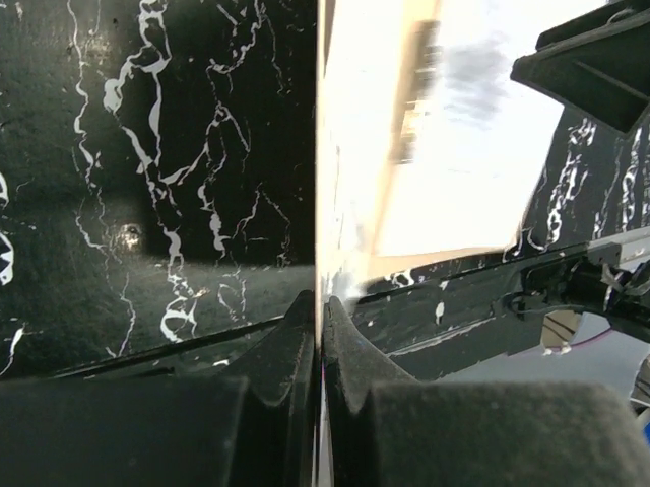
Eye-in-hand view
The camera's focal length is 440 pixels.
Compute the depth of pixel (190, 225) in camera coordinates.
328mm.
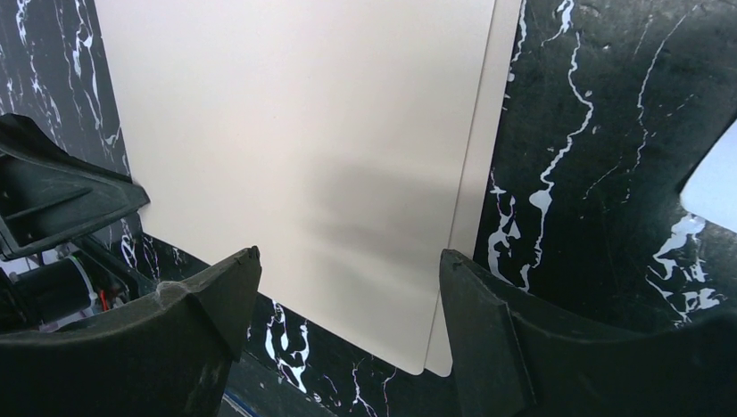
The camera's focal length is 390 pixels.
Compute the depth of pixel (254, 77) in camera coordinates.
194mm.
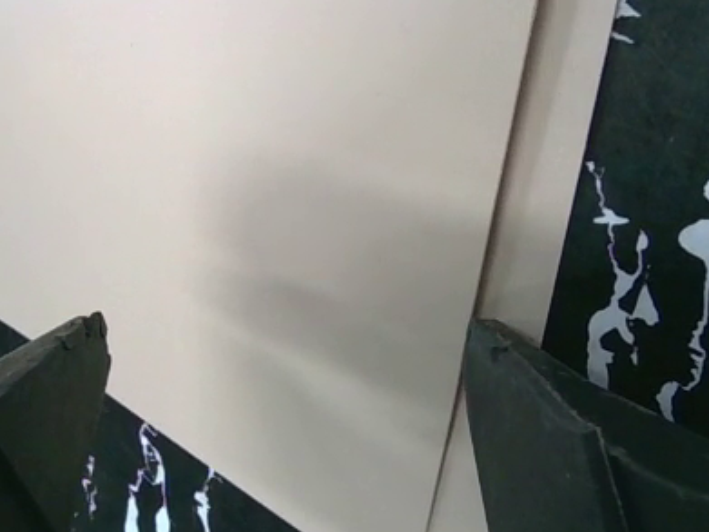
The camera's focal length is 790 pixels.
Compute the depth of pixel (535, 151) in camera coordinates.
136mm.
